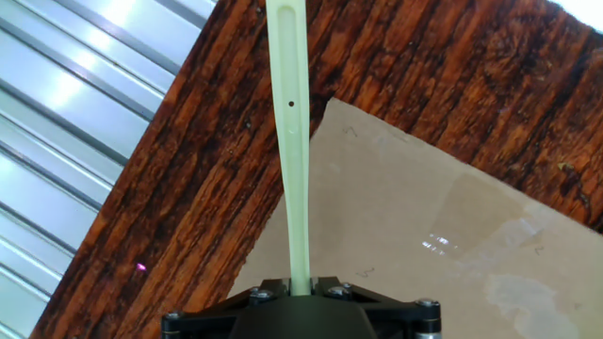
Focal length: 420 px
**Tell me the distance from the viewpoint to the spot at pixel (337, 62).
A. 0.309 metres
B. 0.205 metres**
A

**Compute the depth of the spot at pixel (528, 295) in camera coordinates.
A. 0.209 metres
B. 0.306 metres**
B

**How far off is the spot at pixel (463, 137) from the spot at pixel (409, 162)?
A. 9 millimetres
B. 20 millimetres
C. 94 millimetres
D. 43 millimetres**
D

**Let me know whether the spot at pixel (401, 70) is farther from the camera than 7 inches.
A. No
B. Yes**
B

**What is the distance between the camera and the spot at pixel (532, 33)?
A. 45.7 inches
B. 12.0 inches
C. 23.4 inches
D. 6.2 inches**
B

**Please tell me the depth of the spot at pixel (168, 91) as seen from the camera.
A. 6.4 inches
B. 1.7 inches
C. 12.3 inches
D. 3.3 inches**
C

